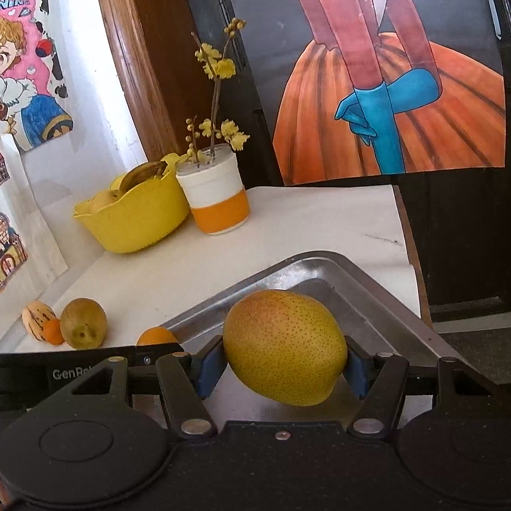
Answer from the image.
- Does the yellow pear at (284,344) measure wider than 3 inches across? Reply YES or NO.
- NO
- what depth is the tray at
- 7.5 inches
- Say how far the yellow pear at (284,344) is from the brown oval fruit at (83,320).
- 9.1 inches
